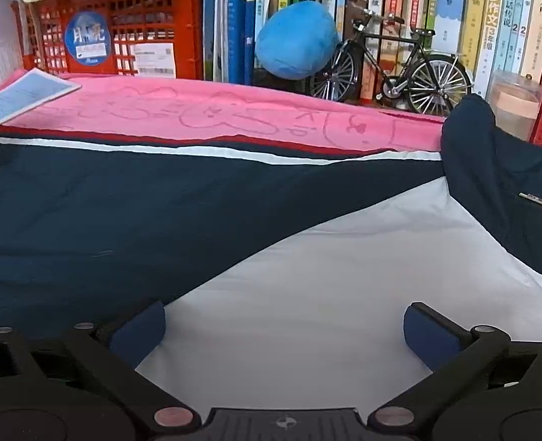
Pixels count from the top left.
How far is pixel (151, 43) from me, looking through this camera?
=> 14.3 in, roughly.
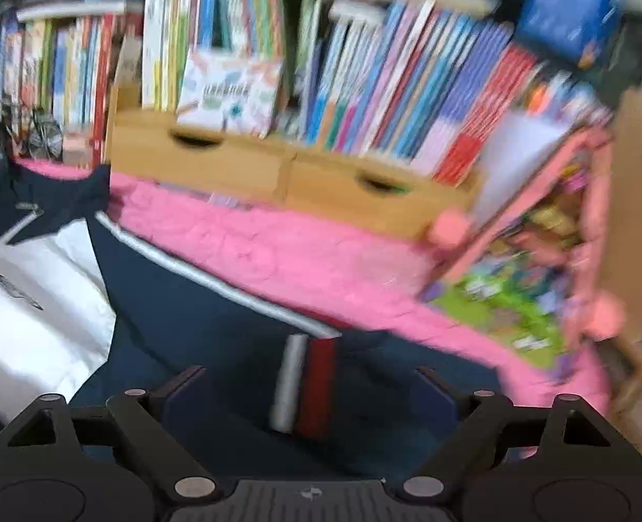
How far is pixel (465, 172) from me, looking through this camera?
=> 19.2 in, roughly.
